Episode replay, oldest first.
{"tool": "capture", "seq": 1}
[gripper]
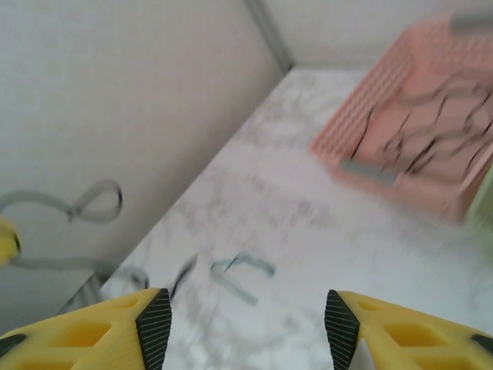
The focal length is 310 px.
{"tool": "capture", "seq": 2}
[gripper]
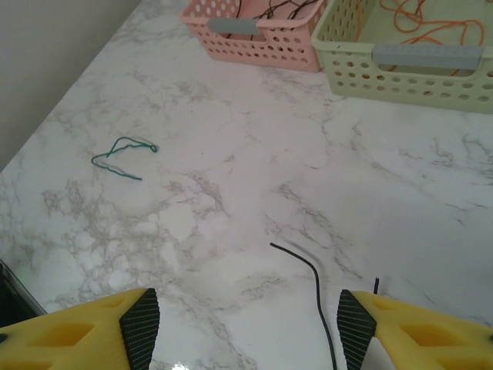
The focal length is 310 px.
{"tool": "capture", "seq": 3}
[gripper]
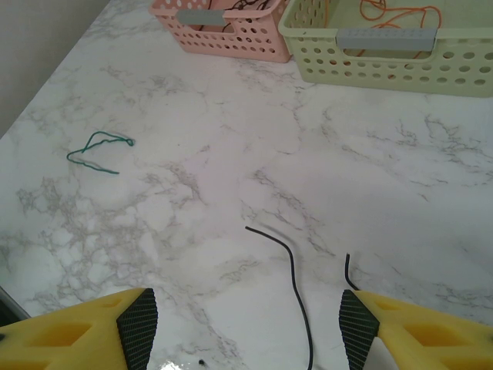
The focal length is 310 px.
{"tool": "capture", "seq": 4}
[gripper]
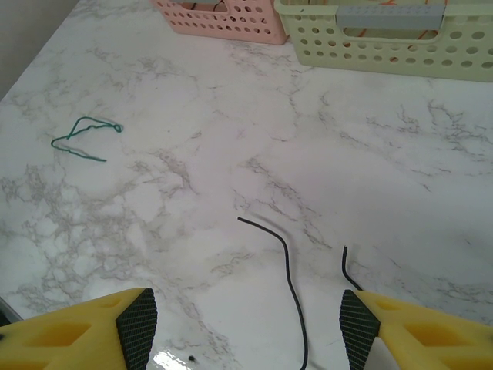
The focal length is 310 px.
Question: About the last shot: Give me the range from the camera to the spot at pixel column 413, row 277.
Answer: 23.0 cm.

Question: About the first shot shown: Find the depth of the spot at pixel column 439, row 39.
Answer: 47.5 cm.

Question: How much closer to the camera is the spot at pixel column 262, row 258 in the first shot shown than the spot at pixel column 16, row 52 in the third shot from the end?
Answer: 12.0 cm.

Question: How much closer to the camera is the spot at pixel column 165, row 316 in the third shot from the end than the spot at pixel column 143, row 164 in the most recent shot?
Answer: 6.0 cm.

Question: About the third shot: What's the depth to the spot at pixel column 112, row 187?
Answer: 41.2 cm.

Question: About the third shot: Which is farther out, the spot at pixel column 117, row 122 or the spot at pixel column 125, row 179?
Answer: The spot at pixel column 117, row 122.

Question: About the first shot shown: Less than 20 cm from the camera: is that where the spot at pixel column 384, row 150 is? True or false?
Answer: False.

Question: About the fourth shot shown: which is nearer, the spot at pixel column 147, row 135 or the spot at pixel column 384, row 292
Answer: The spot at pixel column 384, row 292.

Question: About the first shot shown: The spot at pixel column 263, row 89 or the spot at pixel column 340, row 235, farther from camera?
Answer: The spot at pixel column 263, row 89.

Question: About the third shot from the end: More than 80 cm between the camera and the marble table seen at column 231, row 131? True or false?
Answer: False.

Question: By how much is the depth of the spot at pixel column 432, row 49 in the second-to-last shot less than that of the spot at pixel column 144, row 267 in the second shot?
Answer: 10.7 cm.

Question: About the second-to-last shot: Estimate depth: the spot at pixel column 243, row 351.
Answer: 26.4 cm.

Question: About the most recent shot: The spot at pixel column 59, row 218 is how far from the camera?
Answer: 38.7 cm.

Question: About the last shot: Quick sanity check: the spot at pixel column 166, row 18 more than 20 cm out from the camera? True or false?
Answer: True.

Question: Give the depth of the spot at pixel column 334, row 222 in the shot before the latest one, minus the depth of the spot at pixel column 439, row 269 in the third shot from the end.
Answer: 4.2 cm.

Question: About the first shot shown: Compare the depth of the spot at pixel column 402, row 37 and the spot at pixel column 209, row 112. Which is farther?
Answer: The spot at pixel column 209, row 112.

